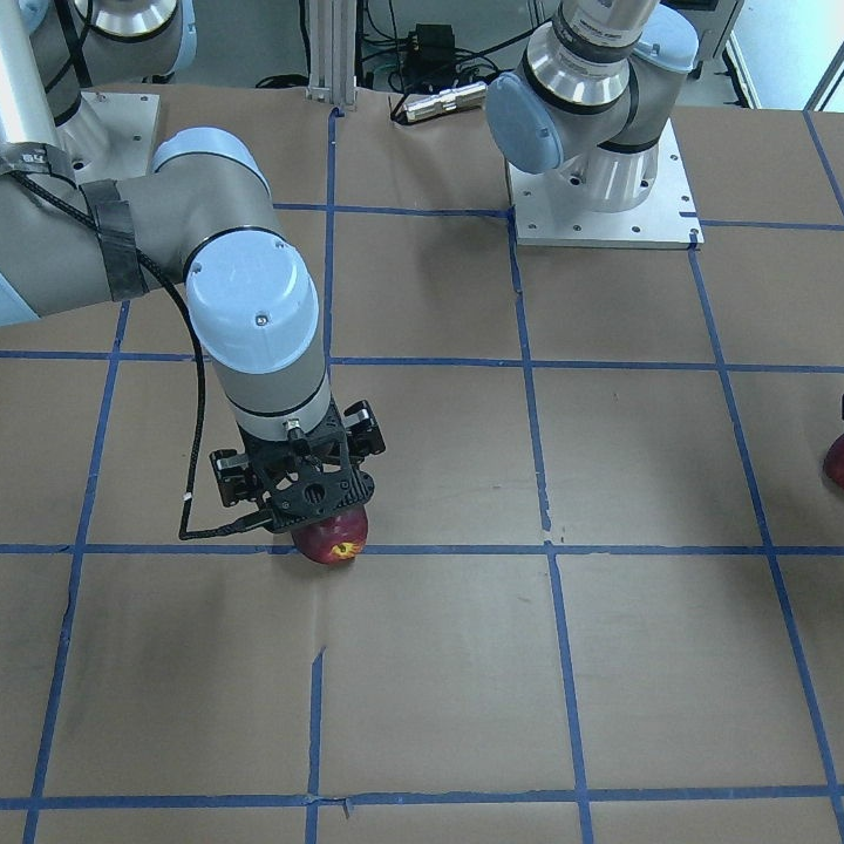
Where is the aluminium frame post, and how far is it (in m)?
(332, 22), 1.086 m
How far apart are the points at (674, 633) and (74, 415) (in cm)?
68.6
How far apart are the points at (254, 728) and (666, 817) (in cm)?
38.5
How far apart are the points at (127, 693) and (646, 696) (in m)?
0.499
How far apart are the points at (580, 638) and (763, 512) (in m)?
0.262
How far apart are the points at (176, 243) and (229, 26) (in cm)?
207.9
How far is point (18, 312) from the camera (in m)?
0.535
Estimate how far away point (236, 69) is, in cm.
226.8
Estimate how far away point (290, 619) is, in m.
0.812
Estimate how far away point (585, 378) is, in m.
0.977
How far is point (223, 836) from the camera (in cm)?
71.6
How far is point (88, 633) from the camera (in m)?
0.798
